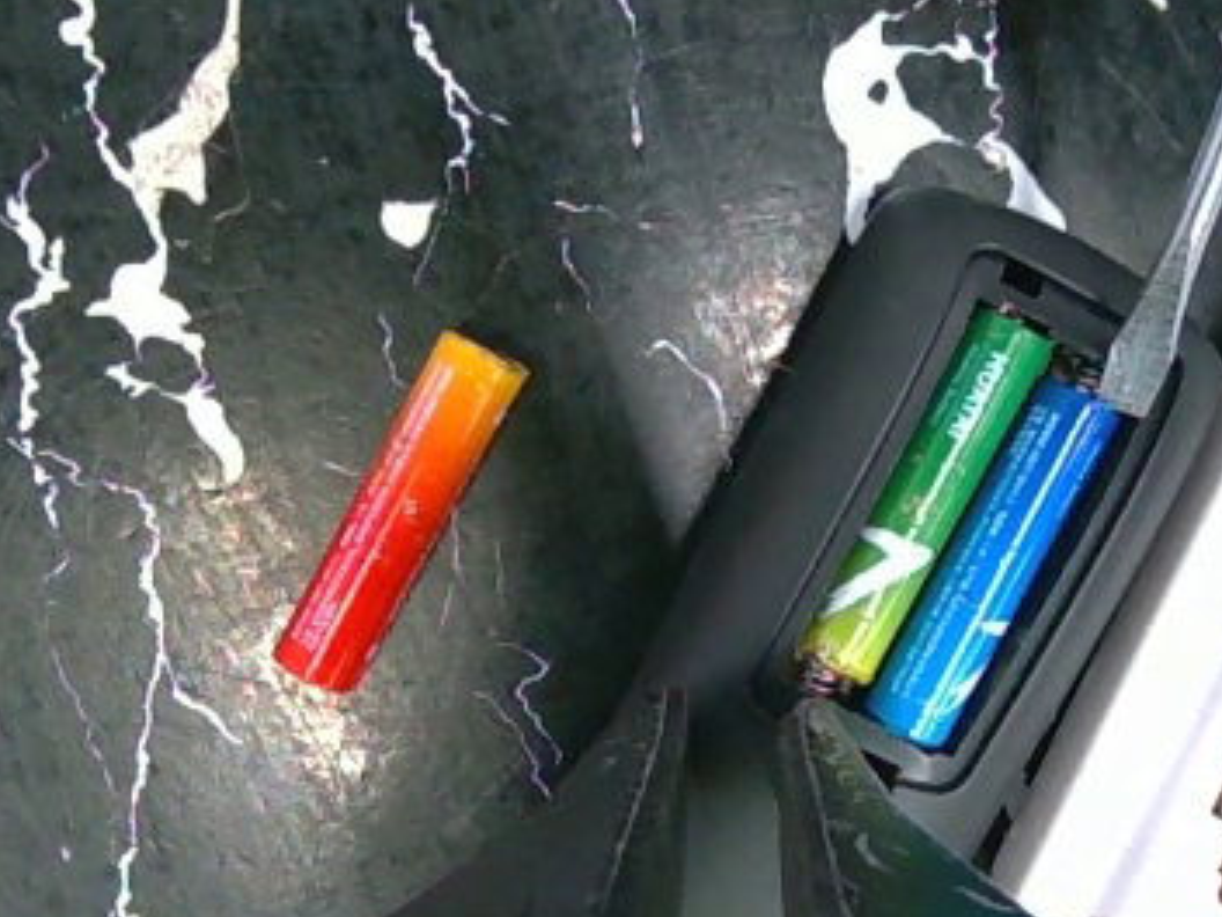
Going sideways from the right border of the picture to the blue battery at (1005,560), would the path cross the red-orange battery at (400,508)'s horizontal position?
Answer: No.
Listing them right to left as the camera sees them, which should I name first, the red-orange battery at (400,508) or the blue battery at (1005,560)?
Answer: The blue battery.
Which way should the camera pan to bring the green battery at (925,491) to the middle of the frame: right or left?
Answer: Right.
